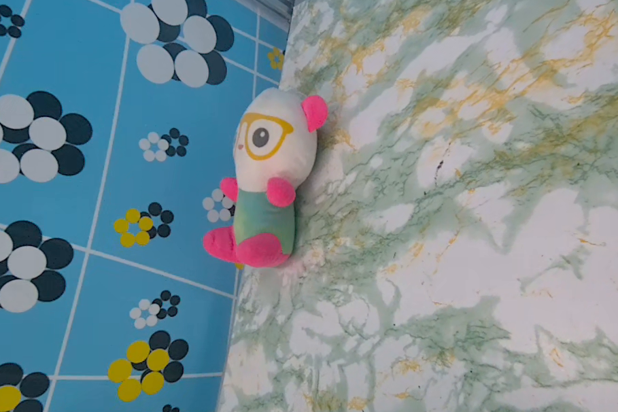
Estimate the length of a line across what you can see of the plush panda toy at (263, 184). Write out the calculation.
True size ≈ 18.4 cm
Edges: (243, 264), (287, 92)
Size in pixels = √((287 - 243)² + (264 - 92)²) = 178 px
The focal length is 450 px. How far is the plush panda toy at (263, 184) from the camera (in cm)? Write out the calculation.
Distance = focal length × true size / size in pixels = 450 × 18.4 / 178 = 46.5 cm
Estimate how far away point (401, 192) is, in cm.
42.2
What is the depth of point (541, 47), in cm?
34.3
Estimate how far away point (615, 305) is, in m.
0.272
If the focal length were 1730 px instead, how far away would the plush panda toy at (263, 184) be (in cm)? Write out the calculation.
Distance = focal length × true size / size in pixels = 1730 × 18.4 / 178 = 178.8 cm
